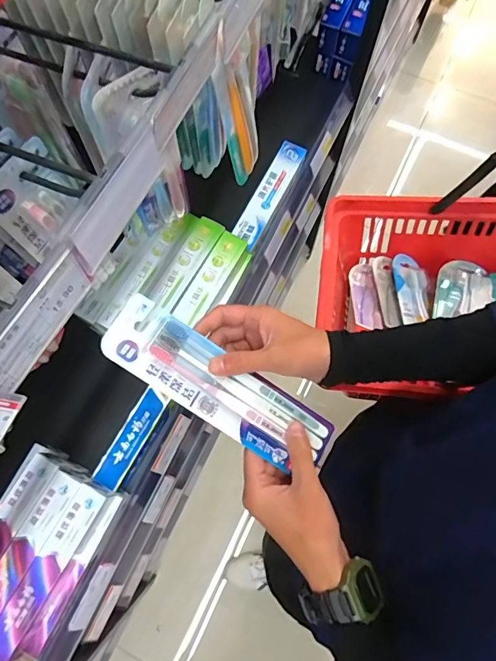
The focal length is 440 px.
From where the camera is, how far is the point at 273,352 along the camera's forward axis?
1.274 feet

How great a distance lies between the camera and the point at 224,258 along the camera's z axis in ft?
2.224

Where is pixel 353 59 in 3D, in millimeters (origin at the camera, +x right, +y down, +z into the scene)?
(204, -525, 839)

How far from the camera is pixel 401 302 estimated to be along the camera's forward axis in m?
0.673

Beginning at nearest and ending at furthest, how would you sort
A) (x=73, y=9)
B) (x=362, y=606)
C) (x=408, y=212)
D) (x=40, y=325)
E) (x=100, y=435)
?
1. (x=40, y=325)
2. (x=362, y=606)
3. (x=73, y=9)
4. (x=408, y=212)
5. (x=100, y=435)

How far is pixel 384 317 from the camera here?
675 millimetres

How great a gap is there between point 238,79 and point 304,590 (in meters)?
0.484

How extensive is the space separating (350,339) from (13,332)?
28.1 cm

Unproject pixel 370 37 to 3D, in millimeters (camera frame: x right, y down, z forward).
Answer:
(233, -559, 823)

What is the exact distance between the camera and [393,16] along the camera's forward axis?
0.911 m

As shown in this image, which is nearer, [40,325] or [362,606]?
[40,325]

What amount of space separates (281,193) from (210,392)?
47.4 cm

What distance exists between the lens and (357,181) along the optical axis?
6.601 ft

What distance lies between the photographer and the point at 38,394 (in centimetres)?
77.5

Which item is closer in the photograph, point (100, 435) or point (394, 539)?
point (394, 539)

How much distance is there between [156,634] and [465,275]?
130.6 centimetres

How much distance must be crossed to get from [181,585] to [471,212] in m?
1.313

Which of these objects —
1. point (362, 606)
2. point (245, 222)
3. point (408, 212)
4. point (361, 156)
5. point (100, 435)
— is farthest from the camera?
point (361, 156)

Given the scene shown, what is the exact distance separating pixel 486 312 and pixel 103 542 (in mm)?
584

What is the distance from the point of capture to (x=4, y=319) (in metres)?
0.241

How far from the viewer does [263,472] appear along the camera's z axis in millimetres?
408

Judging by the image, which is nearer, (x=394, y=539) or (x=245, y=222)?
(x=394, y=539)

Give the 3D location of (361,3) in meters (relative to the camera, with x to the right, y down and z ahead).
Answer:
(0.212, -0.612, 0.807)
